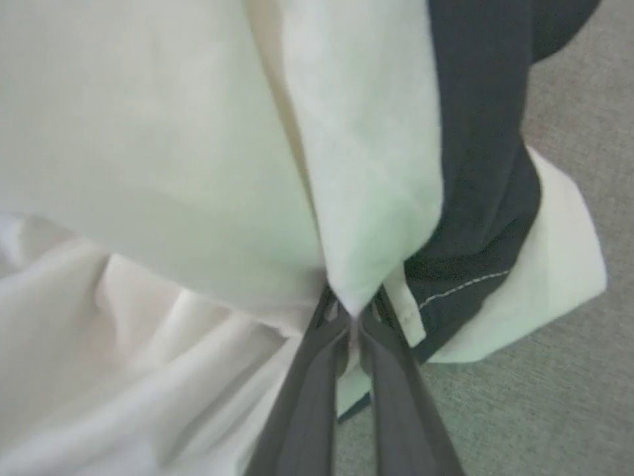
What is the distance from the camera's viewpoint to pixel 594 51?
0.119 m

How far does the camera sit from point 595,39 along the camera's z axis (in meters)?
0.120

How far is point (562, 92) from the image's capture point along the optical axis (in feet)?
0.381

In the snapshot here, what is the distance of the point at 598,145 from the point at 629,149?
0.013 m

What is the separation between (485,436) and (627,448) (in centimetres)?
5.1

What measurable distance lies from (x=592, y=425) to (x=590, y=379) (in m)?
0.016

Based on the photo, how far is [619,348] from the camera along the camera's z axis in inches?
3.96

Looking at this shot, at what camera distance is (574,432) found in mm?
100

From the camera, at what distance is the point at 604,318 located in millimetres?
102

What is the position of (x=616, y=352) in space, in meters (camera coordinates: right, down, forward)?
(0.104, 0.040, 0.101)

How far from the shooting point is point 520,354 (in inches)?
4.12

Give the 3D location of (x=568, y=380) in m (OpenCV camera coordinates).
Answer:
(0.086, 0.049, 0.102)

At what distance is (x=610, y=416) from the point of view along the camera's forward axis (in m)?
0.099

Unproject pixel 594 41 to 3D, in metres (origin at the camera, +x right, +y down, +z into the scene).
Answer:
(0.115, -0.082, 0.120)

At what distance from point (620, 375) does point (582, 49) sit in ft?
0.421

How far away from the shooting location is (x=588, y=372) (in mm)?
101

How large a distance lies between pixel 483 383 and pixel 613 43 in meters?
0.149

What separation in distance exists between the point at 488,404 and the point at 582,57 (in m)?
0.141
